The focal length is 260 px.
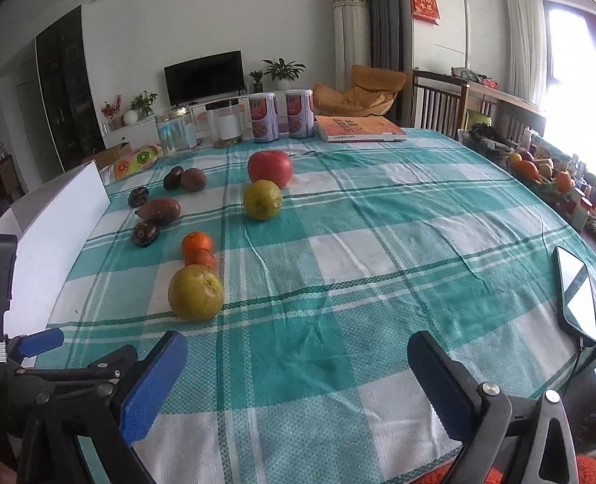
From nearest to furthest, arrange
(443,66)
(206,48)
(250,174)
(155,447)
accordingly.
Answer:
(155,447)
(250,174)
(443,66)
(206,48)

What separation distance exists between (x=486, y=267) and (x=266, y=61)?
116.62 inches

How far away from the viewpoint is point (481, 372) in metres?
0.15

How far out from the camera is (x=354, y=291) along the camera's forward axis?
23.2 centimetres

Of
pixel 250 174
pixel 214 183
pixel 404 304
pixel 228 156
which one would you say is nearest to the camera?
pixel 404 304

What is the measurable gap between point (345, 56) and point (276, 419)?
3.04m

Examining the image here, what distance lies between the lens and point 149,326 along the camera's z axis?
8.14 inches

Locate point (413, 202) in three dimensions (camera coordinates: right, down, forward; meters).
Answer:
(0.168, -0.059, 0.352)

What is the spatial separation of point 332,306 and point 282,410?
99 mm

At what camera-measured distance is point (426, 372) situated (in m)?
0.09

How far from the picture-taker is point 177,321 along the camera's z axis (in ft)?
0.70

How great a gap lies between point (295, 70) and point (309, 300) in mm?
2966

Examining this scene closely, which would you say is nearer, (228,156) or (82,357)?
(82,357)

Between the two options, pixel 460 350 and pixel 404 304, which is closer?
pixel 460 350

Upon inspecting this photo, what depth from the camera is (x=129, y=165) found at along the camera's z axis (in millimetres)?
521

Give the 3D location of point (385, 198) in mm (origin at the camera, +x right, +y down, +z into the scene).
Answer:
(127, -64, 360)

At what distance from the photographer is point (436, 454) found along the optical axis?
11.0cm

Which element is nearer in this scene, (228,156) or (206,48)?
(228,156)

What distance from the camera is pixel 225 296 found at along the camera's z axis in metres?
0.23

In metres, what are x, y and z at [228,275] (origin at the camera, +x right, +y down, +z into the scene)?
(-0.070, 0.034, 0.254)

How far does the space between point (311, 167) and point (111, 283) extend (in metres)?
0.37

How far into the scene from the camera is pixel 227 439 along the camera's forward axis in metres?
0.13

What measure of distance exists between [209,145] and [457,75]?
2.32 metres
